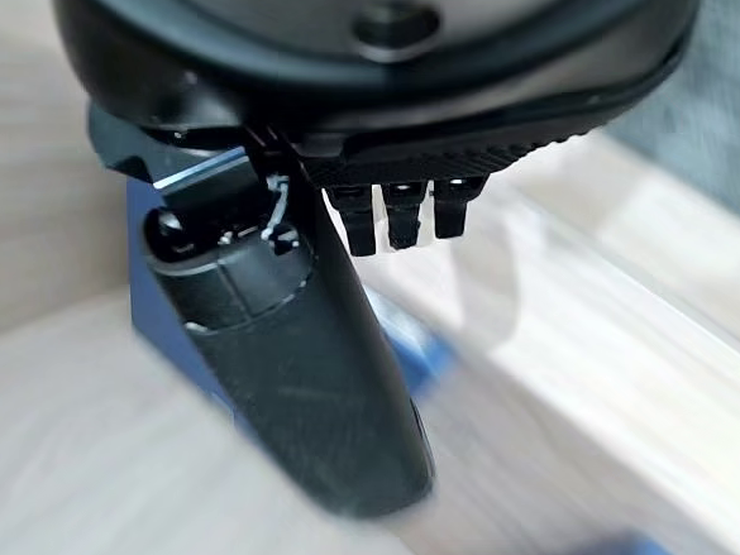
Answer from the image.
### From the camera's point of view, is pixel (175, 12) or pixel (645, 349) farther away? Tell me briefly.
Probably pixel (645, 349).

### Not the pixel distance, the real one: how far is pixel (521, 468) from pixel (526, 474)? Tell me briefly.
Straight line: 0.6 centimeters.

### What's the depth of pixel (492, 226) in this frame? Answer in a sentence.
I'd say 23.8 centimeters.

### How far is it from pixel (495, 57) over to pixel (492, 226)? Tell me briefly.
Around 20.0 centimeters.

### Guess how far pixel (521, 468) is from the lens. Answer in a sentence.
I'd estimate 31.1 centimeters.

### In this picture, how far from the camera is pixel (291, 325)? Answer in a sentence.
It's 6.5 centimeters away.

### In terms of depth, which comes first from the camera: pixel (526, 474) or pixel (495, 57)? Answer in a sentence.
Pixel (495, 57) is nearer.

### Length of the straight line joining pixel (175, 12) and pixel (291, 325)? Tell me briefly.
Roughly 4.5 centimeters.

